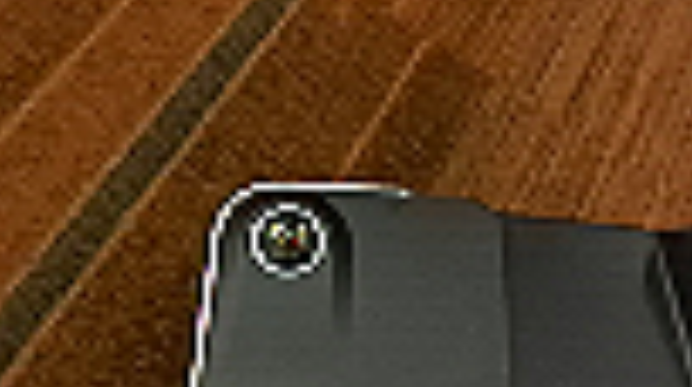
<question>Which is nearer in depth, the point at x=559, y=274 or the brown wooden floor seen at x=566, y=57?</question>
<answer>The point at x=559, y=274</answer>
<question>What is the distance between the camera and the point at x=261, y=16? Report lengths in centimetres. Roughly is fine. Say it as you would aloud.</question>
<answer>Eighty-six centimetres</answer>
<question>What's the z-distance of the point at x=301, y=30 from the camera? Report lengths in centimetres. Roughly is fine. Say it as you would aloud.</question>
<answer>Eighty-seven centimetres</answer>
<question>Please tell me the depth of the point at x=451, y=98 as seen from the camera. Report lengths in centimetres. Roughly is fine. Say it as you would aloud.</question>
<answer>Eighty-seven centimetres</answer>
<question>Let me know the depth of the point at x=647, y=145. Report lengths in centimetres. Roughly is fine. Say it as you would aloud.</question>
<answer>Eighty-eight centimetres</answer>
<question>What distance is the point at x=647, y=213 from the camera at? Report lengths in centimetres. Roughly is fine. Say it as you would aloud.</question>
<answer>Eighty-five centimetres</answer>
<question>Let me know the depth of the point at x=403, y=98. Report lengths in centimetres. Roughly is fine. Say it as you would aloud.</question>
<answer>Eighty-six centimetres</answer>
